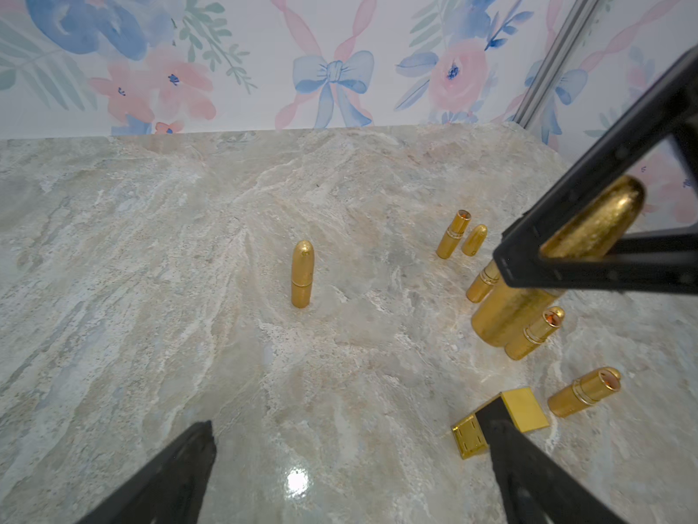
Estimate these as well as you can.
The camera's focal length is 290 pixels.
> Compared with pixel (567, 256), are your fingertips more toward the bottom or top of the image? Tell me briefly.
The fingertips are nearer the bottom of the image than pixel (567, 256).
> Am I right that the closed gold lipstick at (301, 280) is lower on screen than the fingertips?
No.
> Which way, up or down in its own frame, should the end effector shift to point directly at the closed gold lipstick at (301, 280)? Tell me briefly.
You'd move down.
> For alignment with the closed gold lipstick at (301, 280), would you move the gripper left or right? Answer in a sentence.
The lateral correction needed for the closed gold lipstick at (301, 280) is to the left.
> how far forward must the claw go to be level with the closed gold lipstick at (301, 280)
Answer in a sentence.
The approach-axis offset between the TCP and the closed gold lipstick at (301, 280) is 16.1 cm.
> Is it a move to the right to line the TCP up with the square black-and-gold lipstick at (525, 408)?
Yes.
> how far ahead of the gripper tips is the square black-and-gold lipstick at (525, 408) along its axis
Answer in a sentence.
Moving straight along its axis, the tool tip reaches the level of the square black-and-gold lipstick at (525, 408) after 6.1 cm.
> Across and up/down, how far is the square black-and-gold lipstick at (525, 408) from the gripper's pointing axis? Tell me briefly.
Move 10.6 cm right and 6.6 cm down.
